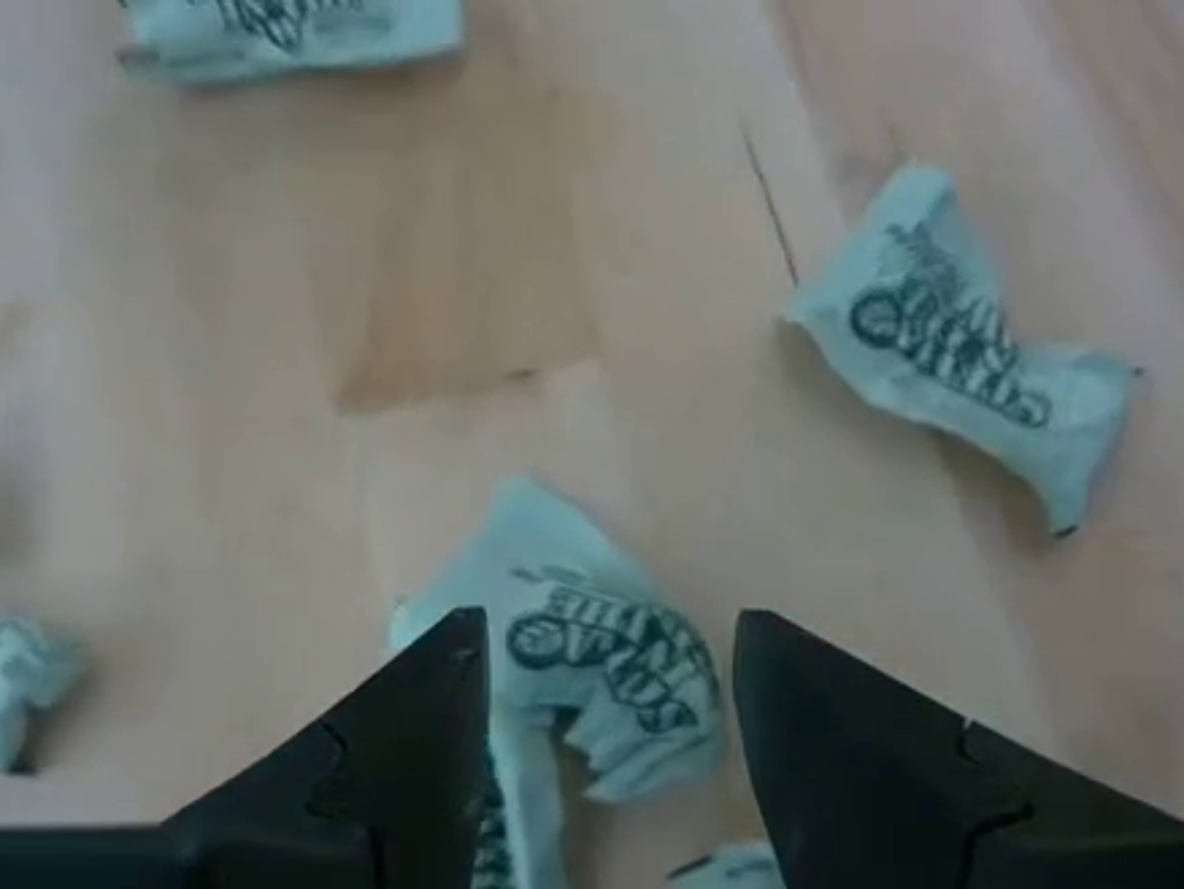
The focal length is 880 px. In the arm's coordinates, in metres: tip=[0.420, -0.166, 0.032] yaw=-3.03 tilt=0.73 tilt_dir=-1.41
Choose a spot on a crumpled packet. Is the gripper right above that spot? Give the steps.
Crumpled packet: pixel (596, 644)
Spot straight below the gripper: (614, 657)
Error right in the picture ~ -0.002 m
Error up in the picture ~ 0.002 m
Picture right, in the arm's axes = (cos(yaw), sin(yaw)) = (cos(-3.03), sin(-3.03)) = (-0.994, -0.111)
Picture up, in the arm's axes = (-sin(yaw), cos(yaw)) = (0.111, -0.994)
Move = error right * picture right + error up * picture up = -0.002 * (-0.994, -0.111) + 0.002 * (0.111, -0.994) = (0.002, -0.002) m
Goal = tip + move = (0.420, -0.166) + (0.002, -0.002) = (0.422, -0.168) m
Distance to move = sqrt(0.002**2 + (-0.002)**2) = 0.003 m
Lined up (within 0.02 m)? 0.003 < 0.02, so yes
